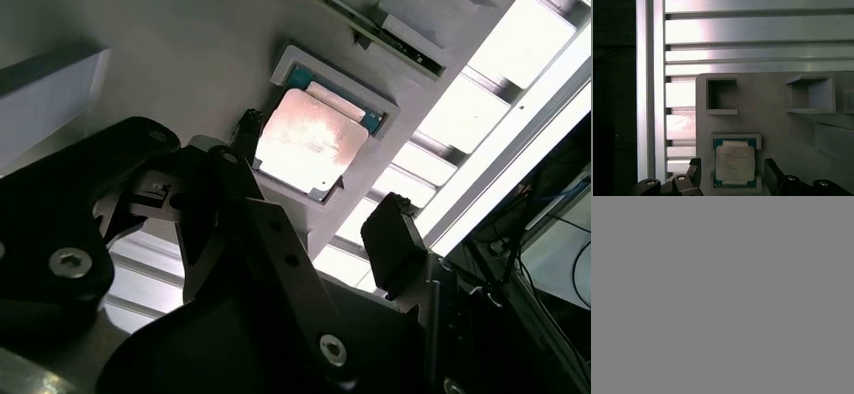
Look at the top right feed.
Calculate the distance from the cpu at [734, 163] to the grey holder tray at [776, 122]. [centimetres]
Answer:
approximately 6.8 cm
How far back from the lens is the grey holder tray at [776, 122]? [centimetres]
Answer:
approximately 19.2 cm
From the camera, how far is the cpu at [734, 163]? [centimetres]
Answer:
approximately 17.6 cm
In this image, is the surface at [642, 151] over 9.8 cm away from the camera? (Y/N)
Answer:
Y
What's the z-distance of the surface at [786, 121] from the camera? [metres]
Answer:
approximately 0.192 m
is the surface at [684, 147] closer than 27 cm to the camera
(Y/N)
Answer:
Y
